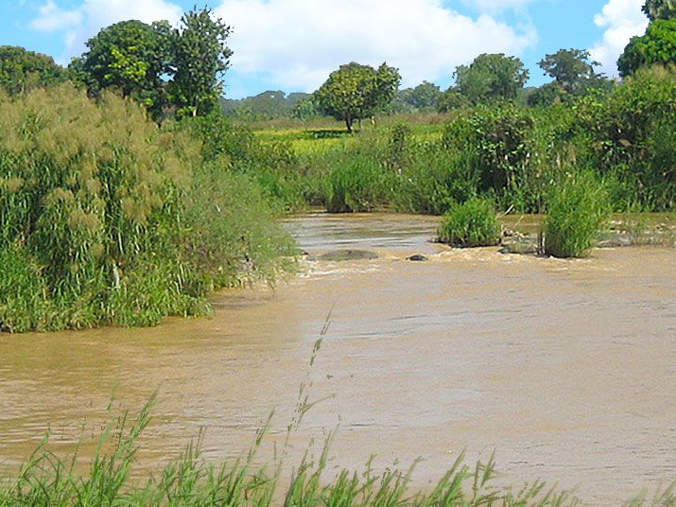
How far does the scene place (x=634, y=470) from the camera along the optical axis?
790 centimetres

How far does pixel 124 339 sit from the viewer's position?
1309 centimetres

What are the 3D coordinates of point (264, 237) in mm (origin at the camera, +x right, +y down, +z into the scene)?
(-725, -154, 15540)

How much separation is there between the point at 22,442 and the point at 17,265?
4906 mm

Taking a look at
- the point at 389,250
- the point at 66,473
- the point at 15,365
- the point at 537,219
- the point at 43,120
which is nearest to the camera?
the point at 66,473

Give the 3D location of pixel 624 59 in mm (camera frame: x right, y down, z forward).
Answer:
(12423, -8425, 67630)

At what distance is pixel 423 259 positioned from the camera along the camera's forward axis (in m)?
20.2

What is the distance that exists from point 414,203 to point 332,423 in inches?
923

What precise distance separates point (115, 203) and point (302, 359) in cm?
282

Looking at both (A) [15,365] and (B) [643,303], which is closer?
(A) [15,365]

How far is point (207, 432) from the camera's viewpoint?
9052mm

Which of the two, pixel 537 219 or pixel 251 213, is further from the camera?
pixel 537 219

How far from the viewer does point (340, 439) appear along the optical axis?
28.9 ft

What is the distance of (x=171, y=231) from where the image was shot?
14.3m

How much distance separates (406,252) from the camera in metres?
21.4

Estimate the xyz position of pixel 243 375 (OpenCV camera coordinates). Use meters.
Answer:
(-0.67, 0.86, 11.20)

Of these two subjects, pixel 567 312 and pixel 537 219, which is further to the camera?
pixel 537 219

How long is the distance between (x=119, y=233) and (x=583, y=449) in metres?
6.36

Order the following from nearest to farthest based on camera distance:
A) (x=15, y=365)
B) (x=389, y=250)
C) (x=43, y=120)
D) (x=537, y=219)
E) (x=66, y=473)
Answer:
(x=66, y=473) < (x=15, y=365) < (x=43, y=120) < (x=389, y=250) < (x=537, y=219)

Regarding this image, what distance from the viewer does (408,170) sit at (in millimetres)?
33154

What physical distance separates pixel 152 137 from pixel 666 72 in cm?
1825

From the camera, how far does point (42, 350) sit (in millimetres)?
12515

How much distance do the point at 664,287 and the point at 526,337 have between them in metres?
4.24
